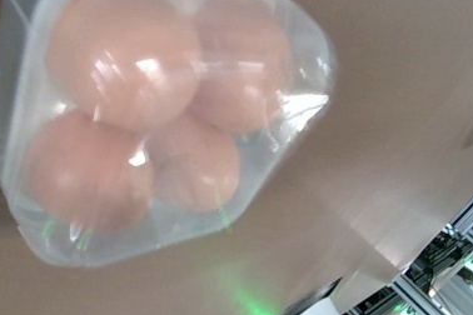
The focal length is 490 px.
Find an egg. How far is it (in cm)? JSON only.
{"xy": [89, 175], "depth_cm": 15.3}
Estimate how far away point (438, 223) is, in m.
1.18
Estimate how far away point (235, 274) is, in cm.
47.7
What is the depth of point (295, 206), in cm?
44.8
